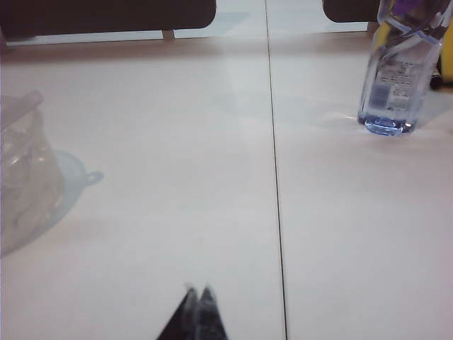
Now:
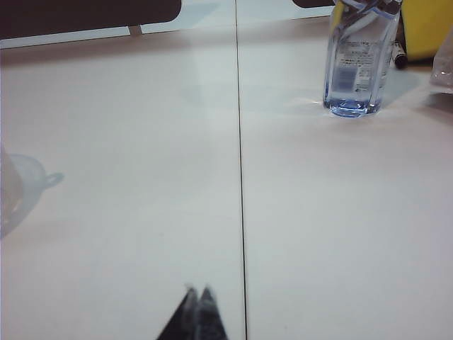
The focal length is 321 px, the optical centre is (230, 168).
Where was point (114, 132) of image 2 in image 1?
[150, 134]
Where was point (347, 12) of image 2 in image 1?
[392, 34]
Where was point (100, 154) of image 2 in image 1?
[138, 155]
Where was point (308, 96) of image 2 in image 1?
[342, 111]
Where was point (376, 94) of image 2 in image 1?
[414, 114]
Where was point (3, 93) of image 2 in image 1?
[41, 89]
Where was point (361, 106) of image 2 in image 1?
[396, 125]
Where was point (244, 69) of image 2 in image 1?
[277, 79]
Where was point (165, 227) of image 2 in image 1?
[204, 232]
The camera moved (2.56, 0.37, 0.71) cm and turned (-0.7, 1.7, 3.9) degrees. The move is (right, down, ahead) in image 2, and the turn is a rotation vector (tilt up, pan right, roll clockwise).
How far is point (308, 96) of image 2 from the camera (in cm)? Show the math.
Same point in image 1: (342, 111)
Lens distortion: small
Corrected for the turn = (342, 111) rotated by (0.7, -1.7, -3.9) degrees = (327, 100)
Disparity in x = 327 − 308 = 19 px
Pixels from centre = 327 − 230 = 97 px
Depth = (focal length × move right − pixels from centre × move ahead) / disparity = (321 × 2.56 − 97 × 0.71) / 19 = (821.76 − 68.87) / 19 = 752.89 / 19 = 39.6 cm
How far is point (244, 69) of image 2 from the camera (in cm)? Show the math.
Same point in image 1: (277, 79)
Lens distortion: small
Corrected for the turn = (277, 79) rotated by (0.7, -1.7, -3.9) degrees = (261, 72)
Disparity in x = 261 − 244 = 17 px
Pixels from centre = 261 − 230 = 31 px
Depth = (focal length × move right − pixels from centre × move ahead) / disparity = (321 × 2.56 − 31 × 0.71) / 17 = (821.76 − 22.01) / 17 = 799.75 / 17 = 47.0 cm
